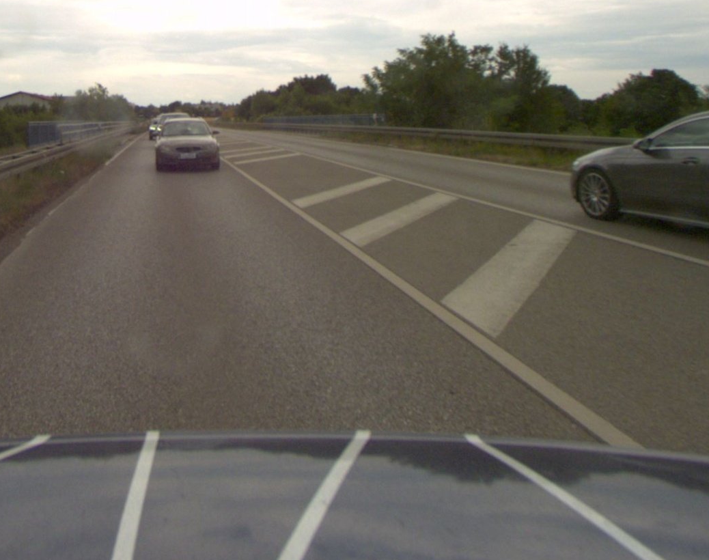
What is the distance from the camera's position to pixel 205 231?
863 cm

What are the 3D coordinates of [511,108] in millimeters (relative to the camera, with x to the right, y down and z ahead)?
(6865, -7829, 30850)

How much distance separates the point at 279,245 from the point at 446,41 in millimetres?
24716

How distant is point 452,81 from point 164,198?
68.2 feet

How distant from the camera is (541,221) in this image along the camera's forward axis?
9943 millimetres

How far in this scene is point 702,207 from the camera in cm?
765

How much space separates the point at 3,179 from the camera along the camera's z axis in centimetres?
941

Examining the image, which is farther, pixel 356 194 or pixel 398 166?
pixel 398 166

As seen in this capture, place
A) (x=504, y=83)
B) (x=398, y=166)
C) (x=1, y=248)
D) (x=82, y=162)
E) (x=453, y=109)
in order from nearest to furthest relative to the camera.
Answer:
(x=1, y=248), (x=82, y=162), (x=398, y=166), (x=453, y=109), (x=504, y=83)

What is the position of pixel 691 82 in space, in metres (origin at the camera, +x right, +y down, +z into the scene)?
(36.67, -23.18, 82.59)

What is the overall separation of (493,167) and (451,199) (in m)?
6.29

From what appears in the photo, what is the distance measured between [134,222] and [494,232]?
194 inches

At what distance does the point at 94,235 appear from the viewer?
810 centimetres

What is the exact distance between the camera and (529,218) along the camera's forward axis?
33.1ft

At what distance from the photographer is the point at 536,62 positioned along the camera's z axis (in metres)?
31.1

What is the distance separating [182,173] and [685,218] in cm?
1173

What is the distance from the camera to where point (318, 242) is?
8.05 m

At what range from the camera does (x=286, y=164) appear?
18919 mm

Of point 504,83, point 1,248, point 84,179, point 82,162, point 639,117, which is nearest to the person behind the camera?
point 1,248

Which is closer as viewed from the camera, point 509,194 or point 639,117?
point 509,194

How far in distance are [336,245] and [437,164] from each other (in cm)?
1118

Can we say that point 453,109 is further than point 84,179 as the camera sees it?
Yes

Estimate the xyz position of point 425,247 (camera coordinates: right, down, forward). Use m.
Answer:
(0.75, -0.40, 8.04)
